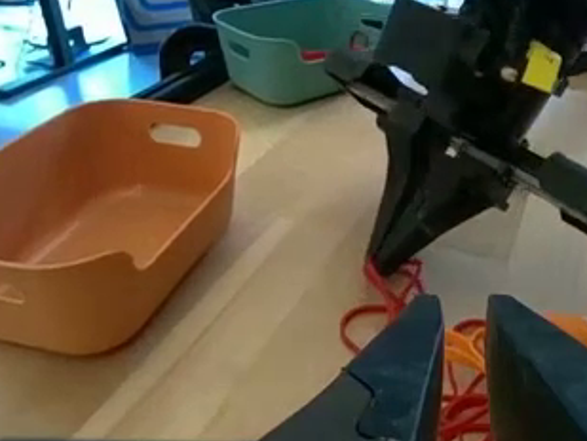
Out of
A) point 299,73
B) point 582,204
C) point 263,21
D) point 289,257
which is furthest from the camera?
point 263,21

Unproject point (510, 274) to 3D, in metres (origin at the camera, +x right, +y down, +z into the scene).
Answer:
(0.117, 0.030, 0.320)

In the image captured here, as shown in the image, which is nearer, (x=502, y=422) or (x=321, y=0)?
(x=502, y=422)

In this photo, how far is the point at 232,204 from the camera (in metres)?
0.393

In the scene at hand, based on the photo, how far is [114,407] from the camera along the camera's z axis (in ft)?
0.871

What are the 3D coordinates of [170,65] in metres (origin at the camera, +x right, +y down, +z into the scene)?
(-0.108, -0.140, 0.584)

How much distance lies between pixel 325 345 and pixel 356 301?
3.3 cm

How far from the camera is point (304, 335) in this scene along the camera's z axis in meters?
0.293

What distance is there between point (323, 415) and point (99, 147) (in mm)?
343

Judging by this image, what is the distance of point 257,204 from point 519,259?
0.534 feet

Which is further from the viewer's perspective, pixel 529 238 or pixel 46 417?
pixel 529 238

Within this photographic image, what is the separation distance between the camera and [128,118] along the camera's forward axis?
37.8 centimetres

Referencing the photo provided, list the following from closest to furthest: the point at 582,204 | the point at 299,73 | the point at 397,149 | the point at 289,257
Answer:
the point at 582,204, the point at 397,149, the point at 289,257, the point at 299,73

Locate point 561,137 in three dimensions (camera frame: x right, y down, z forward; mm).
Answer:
(211, -65, 457)

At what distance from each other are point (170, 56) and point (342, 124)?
19.0cm

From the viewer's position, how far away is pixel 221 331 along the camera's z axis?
29.9 cm

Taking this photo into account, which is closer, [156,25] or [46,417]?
[46,417]

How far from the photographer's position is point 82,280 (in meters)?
0.256

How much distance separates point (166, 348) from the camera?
11.49 inches

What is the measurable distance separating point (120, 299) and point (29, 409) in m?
0.055

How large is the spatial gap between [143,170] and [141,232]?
0.148 ft

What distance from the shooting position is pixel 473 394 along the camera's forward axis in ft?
0.811

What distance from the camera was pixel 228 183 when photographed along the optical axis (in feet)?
1.108
